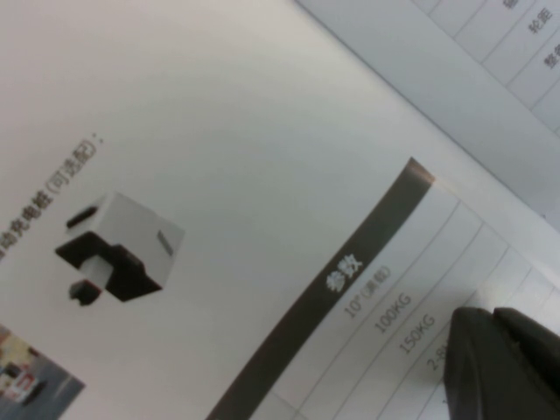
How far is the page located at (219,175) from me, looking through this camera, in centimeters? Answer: 11.7 centimeters
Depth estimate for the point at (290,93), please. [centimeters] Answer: 12.2 centimeters
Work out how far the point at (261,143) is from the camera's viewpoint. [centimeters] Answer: 11.9 centimeters
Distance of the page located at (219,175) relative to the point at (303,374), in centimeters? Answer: 4.8 centimeters
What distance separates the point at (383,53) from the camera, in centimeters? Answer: 12.7 centimeters
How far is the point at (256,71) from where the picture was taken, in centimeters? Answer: 12.0 centimeters
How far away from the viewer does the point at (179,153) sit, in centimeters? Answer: 11.5 centimeters
